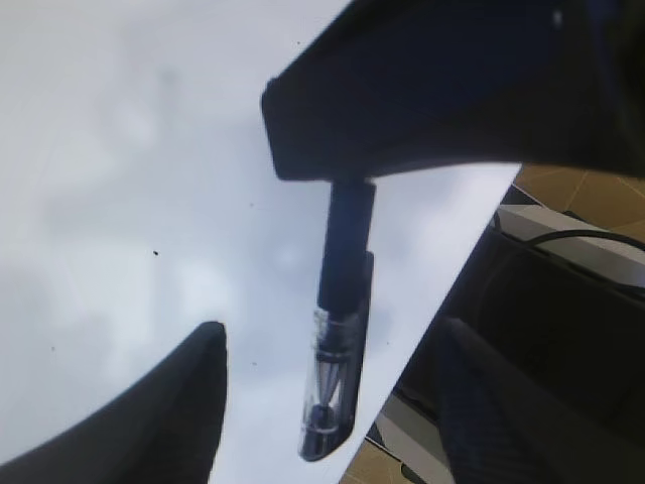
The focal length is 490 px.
Of the point at (610, 296) and the point at (175, 234), the more distant from the viewpoint is the point at (610, 296).
Relative to the camera, the point at (252, 289) sits at a depth of 26.3 cm.
From the viewpoint of this photo, the point at (387, 221) is 27.0 cm away.
The direct distance between the point at (232, 322) and the point at (610, 296) works out to 43.5 cm.
The estimated depth of the point at (111, 219) from the camera is 25.6 cm.
The actual distance between the point at (123, 363) and the point at (387, 221) is close to 15.7 cm.
